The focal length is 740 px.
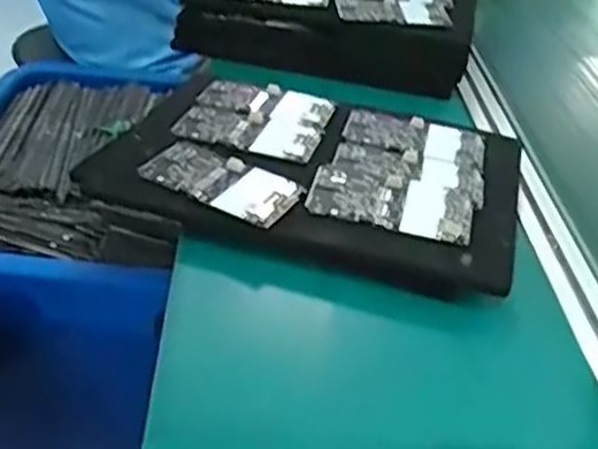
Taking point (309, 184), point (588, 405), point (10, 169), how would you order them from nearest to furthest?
point (588, 405) → point (309, 184) → point (10, 169)

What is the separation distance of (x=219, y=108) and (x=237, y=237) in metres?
0.192

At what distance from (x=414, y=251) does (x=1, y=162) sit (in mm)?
491

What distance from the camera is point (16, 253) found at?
714 millimetres

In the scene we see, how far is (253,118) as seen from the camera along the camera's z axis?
0.705 m

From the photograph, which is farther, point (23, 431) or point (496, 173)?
point (23, 431)

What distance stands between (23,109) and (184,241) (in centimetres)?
43.1

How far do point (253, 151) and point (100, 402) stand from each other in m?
0.359

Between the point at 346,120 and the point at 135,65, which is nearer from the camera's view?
the point at 346,120

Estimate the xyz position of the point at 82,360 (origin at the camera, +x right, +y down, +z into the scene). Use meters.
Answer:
(-0.233, 0.147, 0.793)

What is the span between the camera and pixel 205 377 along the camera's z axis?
1.618 feet

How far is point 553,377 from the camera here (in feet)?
1.623

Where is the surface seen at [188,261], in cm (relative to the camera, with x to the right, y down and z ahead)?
(-8.6, 2.9, 57.2)

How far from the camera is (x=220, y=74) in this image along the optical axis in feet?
2.576

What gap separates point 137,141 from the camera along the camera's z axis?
0.670 m

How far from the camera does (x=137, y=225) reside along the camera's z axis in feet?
2.416

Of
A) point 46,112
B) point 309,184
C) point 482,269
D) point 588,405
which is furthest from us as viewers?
point 46,112

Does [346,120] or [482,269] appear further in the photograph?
[346,120]

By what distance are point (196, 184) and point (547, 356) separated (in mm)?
303

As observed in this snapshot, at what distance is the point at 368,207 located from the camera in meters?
0.600

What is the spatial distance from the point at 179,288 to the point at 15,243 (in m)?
0.274

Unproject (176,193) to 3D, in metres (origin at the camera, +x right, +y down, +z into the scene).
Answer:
(-0.101, -0.025, 0.605)

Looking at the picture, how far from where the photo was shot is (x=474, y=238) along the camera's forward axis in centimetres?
58.2
